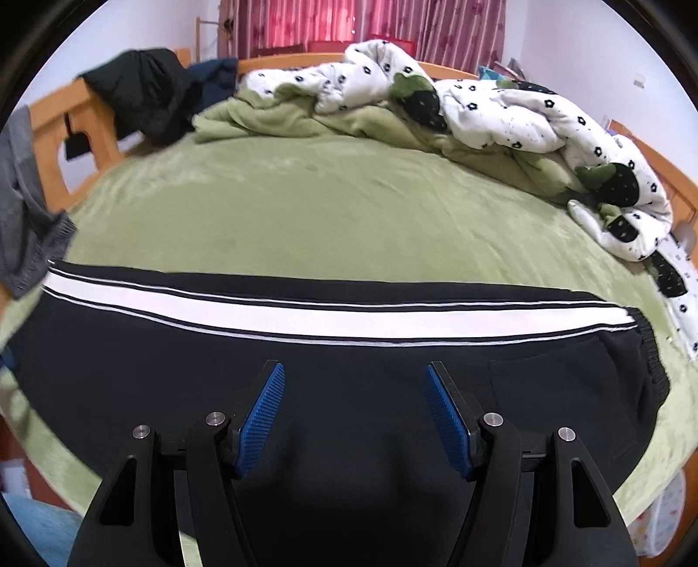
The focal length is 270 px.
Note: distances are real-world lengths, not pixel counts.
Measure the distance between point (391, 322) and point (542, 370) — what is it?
0.163m

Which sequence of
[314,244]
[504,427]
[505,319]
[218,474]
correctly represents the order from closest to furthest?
[218,474]
[504,427]
[505,319]
[314,244]

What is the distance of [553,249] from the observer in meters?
0.387

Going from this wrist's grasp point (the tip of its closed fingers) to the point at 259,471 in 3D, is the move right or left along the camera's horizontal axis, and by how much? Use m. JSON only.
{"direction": "left", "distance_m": 0.069}

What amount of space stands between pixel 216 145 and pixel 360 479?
83.3 cm

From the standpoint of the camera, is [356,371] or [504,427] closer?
[504,427]

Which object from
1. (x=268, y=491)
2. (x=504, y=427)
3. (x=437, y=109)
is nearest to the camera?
(x=504, y=427)

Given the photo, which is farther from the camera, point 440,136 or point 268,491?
point 440,136

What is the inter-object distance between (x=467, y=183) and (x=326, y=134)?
38.8 cm

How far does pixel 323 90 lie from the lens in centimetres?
55.4

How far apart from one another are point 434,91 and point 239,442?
769 mm

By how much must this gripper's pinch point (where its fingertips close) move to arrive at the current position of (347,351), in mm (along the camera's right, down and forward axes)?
(-7, 9, 95)

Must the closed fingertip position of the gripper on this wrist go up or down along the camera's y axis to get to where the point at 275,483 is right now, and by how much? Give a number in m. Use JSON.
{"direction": "down", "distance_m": 0.095}

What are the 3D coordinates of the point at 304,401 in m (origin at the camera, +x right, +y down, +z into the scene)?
(-0.038, 0.081, 0.195)

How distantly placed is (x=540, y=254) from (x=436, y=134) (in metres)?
0.409

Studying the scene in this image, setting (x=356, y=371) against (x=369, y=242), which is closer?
(x=356, y=371)

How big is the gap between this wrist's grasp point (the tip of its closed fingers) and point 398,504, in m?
0.114

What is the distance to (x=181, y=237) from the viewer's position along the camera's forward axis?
33.3cm

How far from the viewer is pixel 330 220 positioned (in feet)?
1.215

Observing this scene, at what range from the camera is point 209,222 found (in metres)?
0.359

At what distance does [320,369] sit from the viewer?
21.3cm

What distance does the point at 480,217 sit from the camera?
41.9 centimetres

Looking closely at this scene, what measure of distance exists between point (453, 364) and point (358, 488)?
0.131 meters

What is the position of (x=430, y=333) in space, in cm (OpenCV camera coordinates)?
(7.0, 3.2, 23.9)

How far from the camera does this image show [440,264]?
32.8 cm

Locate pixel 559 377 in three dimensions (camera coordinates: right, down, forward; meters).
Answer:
(0.207, 0.081, 0.205)

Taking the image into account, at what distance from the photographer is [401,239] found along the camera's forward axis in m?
0.353
